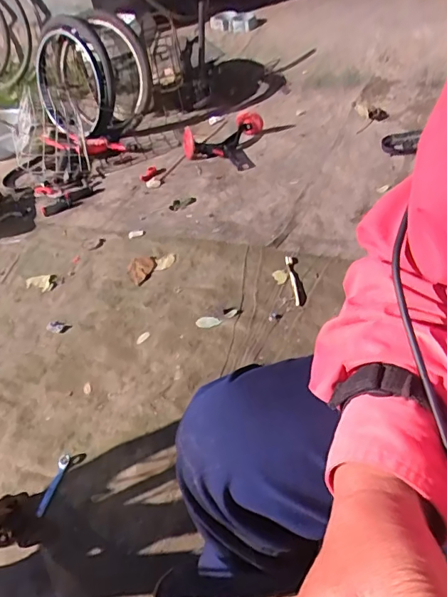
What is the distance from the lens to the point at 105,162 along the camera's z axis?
190.2 centimetres

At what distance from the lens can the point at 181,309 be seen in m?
1.206

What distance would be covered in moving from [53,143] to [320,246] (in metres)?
1.256

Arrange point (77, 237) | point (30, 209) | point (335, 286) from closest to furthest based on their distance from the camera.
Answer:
point (335, 286) < point (77, 237) < point (30, 209)

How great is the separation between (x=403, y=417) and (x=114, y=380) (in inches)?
34.80

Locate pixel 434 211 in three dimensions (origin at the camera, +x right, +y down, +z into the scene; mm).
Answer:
(115, -47, 257)

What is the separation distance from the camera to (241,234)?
1.335 metres

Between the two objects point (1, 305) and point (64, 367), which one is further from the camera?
point (1, 305)

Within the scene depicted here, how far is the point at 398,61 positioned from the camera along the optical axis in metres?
1.670

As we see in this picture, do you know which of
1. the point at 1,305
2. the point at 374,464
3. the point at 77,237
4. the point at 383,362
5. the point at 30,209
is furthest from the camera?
the point at 30,209

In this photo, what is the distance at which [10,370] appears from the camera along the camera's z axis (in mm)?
1208

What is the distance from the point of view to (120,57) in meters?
1.573

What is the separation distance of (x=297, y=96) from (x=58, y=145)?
0.967 meters

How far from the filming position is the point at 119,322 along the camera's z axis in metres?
1.198

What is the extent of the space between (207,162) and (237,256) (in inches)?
21.17

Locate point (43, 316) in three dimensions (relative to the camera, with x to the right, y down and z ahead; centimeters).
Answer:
(-48.6, 4.9, 127.3)

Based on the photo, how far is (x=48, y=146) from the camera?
189.1cm

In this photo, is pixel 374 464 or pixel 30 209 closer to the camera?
pixel 374 464

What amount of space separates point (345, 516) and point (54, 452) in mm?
843

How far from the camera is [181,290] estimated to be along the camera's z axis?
124.7 cm

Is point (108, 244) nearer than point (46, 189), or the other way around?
point (108, 244)

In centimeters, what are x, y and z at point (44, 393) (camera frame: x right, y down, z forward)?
(-43.3, 23.0, 114.2)

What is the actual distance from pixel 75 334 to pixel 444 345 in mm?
1050
